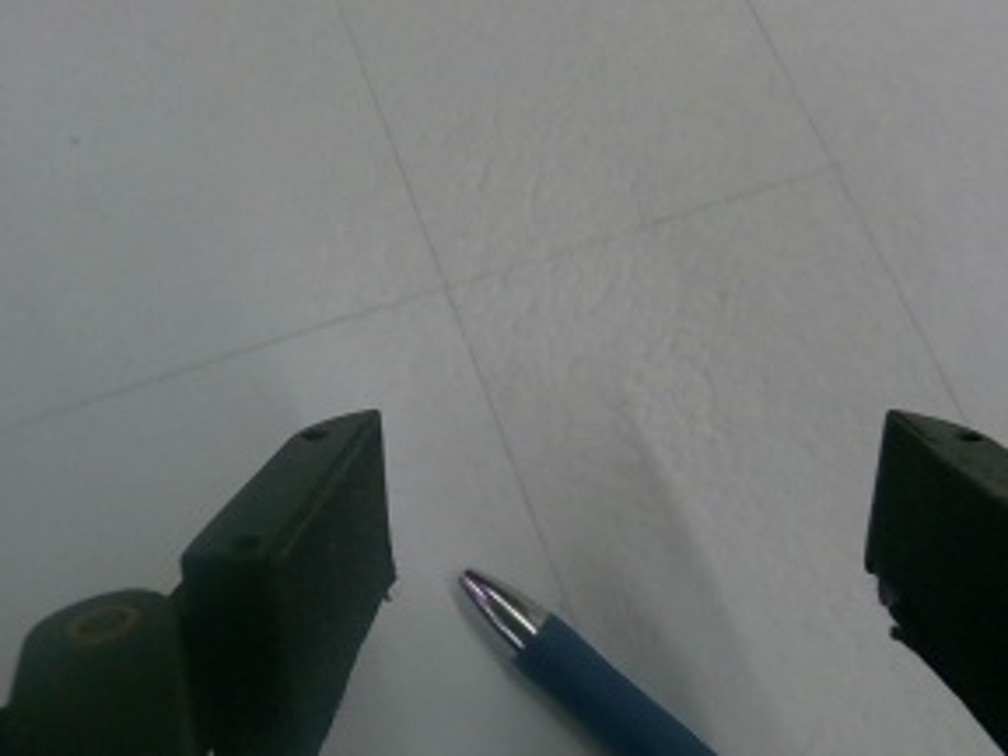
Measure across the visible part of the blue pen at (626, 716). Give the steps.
Actual size: about 1.1 cm
Edges: (604, 741), (646, 694)
Apparent size = sqrt((646 - 604)^2 + (741 - 694)^2) = 63 px
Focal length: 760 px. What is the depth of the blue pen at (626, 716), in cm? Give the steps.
Depth = focal length * actual size / apparent size = 760 * 1.1 / 63 = 13.3 cm
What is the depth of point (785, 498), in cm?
15.2
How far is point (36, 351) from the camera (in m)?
0.14
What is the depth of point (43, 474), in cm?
13.8
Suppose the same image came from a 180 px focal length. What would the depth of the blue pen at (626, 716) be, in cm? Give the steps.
Depth = focal length * actual size / apparent size = 180 * 1.1 / 63 = 3.1 cm
